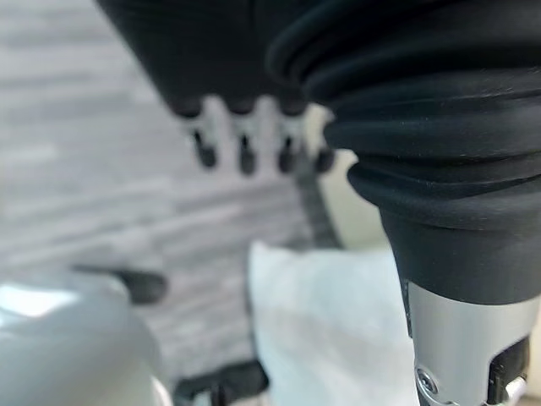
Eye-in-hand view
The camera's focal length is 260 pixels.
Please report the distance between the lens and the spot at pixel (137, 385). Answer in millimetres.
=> 148
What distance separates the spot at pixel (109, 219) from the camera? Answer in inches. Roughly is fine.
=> 23
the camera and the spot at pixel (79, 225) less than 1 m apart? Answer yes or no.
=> Yes
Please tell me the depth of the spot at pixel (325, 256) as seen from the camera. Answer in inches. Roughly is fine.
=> 18
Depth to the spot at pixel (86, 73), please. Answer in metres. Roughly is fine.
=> 0.63
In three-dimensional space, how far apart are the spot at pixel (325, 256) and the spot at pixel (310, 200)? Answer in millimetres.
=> 279
